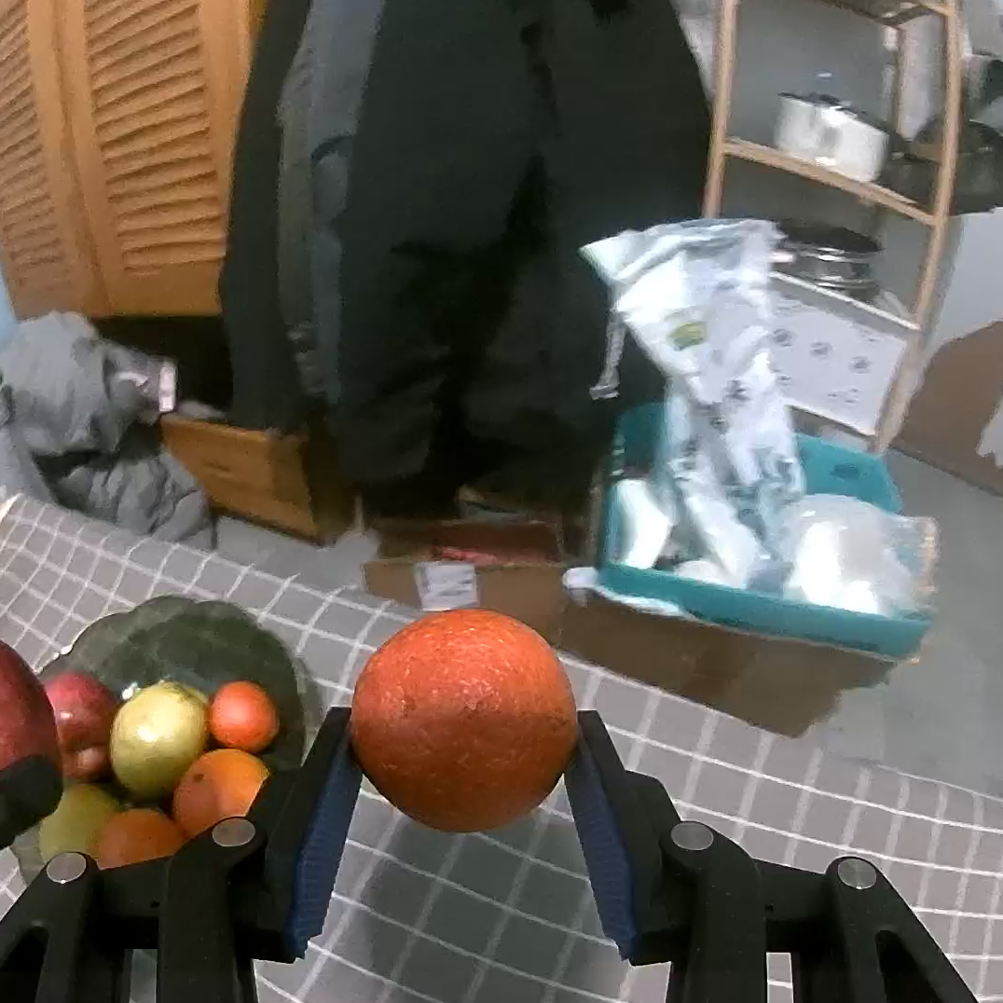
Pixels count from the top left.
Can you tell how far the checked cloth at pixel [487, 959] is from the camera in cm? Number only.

25.8

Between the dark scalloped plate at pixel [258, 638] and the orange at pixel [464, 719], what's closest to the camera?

orange

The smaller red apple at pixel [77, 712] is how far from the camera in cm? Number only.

30.4

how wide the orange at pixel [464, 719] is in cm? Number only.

4.1

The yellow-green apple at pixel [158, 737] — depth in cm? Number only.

30.0

